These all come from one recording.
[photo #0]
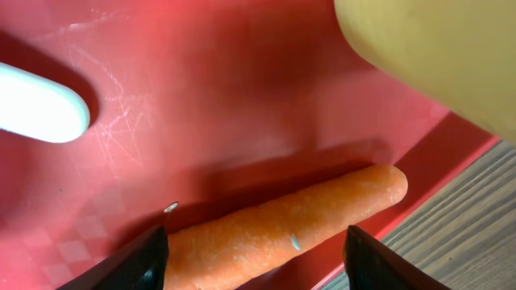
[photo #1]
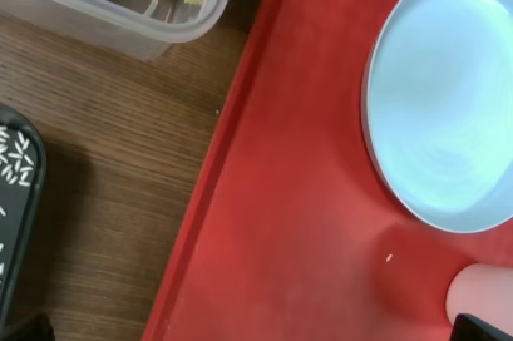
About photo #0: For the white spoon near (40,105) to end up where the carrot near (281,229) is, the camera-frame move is 7.8 cm to the right, 4.5 cm down and 1.9 cm forward.
